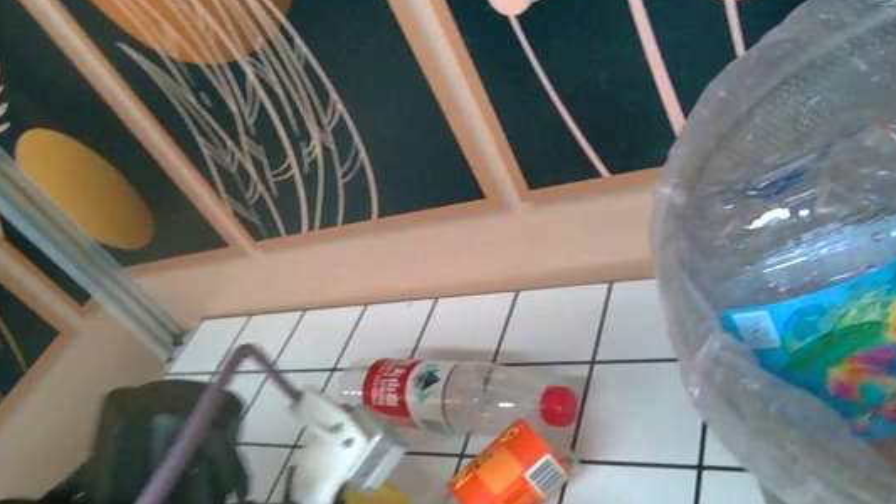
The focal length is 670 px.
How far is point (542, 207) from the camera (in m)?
0.612
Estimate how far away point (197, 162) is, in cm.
70.1
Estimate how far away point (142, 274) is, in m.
0.909
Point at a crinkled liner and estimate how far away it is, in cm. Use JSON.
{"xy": [851, 54], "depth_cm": 25.2}
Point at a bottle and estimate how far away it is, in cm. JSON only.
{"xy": [437, 397], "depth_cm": 55.8}
